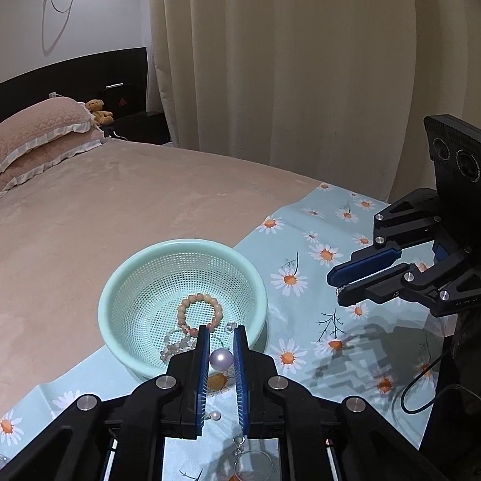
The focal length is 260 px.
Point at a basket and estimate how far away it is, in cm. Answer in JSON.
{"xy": [142, 294], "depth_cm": 37.6}
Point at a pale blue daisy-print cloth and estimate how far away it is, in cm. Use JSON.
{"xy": [366, 348], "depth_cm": 31.5}
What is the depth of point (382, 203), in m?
0.618
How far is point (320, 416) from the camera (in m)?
0.066
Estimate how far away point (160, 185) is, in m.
0.680
